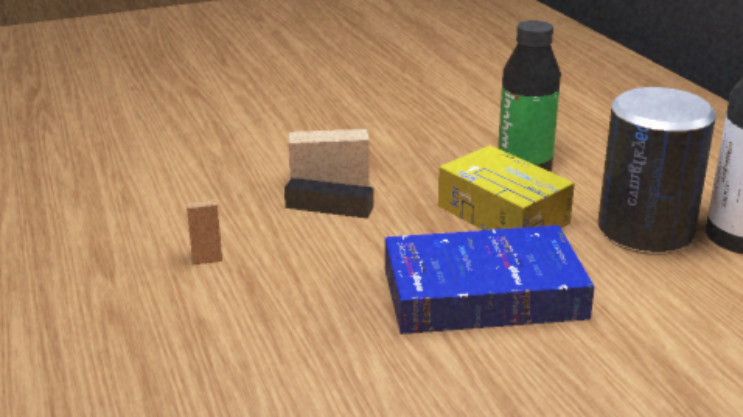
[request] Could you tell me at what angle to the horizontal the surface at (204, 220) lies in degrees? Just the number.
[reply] 90
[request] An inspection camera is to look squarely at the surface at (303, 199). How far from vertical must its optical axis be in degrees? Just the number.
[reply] 90
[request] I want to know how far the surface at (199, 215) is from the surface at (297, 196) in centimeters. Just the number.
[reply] 11
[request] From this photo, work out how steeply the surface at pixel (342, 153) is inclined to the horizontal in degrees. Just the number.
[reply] 90
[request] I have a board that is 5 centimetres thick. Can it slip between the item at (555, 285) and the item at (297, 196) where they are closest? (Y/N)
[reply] Y.
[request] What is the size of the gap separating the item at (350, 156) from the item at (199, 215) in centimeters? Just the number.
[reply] 11
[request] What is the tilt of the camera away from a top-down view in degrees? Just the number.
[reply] 60
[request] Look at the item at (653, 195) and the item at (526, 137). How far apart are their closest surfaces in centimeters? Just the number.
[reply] 8
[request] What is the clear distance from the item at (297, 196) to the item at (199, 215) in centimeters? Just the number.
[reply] 9
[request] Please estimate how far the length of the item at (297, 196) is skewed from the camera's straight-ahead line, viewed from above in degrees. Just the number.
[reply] 75
